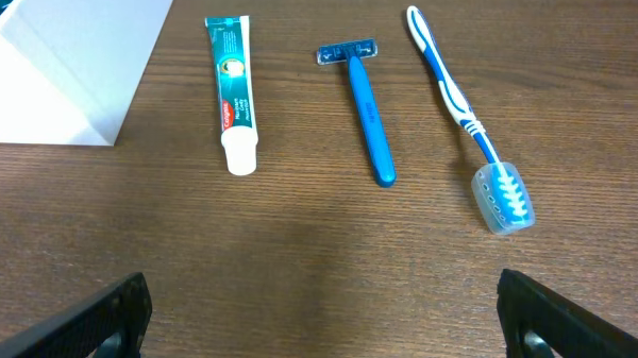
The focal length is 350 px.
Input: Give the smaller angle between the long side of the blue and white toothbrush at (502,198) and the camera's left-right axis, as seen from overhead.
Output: 81°
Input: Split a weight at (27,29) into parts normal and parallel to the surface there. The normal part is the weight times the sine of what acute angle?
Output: 2°
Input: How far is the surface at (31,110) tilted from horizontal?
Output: 88°
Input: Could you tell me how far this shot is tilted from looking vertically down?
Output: 27°
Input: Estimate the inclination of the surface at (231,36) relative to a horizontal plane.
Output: 10°
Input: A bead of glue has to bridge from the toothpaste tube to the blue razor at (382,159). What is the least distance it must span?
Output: 47 millimetres
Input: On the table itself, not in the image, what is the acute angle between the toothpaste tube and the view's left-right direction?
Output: 80°
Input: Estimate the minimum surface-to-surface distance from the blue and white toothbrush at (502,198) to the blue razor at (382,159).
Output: 29 millimetres
